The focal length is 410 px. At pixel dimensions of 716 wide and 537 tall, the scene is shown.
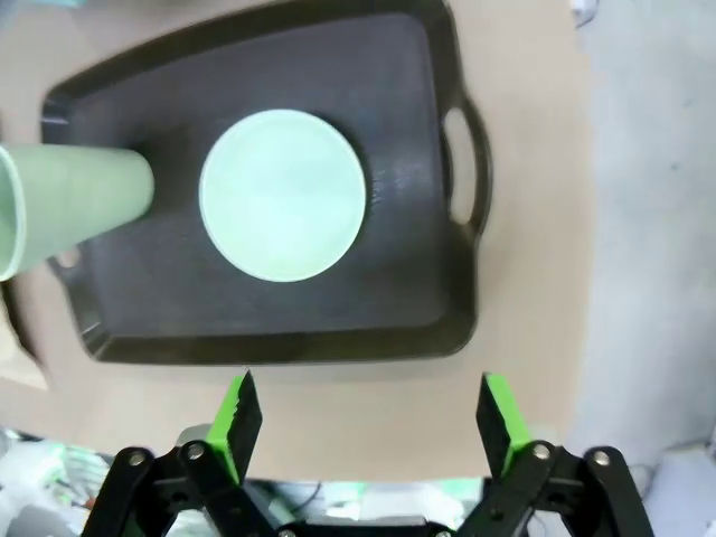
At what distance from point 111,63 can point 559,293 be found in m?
0.44

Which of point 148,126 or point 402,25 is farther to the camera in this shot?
point 148,126

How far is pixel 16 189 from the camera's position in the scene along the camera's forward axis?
165 millimetres

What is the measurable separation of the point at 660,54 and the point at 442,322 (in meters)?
1.41

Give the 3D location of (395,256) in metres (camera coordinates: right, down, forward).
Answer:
(0.029, -0.015, 0.321)

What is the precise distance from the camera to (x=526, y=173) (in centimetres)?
29.5

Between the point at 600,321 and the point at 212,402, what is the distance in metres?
1.33

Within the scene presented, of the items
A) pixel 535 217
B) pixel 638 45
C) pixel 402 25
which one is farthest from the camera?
pixel 638 45

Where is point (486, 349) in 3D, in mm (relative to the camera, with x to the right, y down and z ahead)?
(110, 64, 338)

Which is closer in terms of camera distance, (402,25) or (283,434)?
(402,25)

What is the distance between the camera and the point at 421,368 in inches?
13.75

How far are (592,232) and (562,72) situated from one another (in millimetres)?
134

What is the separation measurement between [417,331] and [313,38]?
251 mm

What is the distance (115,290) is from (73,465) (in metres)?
0.63

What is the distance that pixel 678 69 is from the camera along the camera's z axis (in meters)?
0.97

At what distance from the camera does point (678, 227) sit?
1.12 m

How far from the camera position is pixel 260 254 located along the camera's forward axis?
0.924 ft

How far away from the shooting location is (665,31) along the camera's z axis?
3.072 feet

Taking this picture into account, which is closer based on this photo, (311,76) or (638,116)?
(311,76)

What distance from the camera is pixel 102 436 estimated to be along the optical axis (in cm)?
42.8

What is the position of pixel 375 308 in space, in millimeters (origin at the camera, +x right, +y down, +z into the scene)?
(13, 27, 334)

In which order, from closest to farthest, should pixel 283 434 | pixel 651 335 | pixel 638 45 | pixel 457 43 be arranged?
1. pixel 457 43
2. pixel 283 434
3. pixel 638 45
4. pixel 651 335

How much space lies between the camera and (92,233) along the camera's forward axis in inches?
10.28
